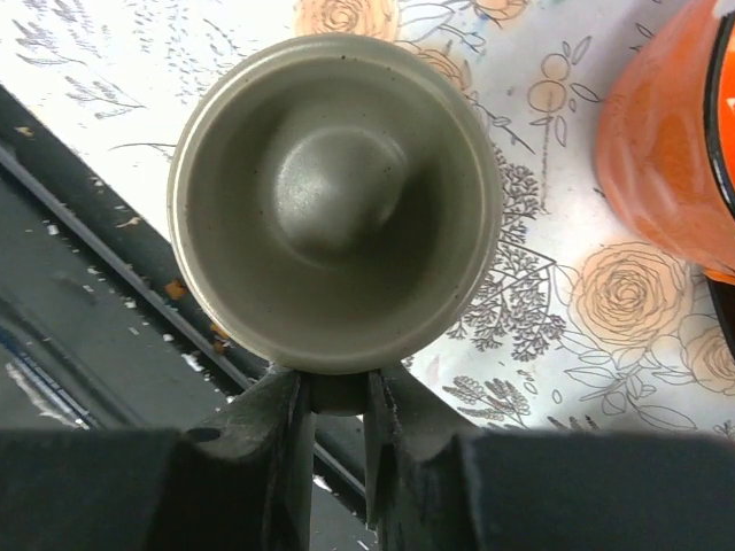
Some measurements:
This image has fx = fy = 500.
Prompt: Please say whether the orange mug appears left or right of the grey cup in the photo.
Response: Right

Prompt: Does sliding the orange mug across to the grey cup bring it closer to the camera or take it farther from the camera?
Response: Farther

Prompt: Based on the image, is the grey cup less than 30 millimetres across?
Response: No

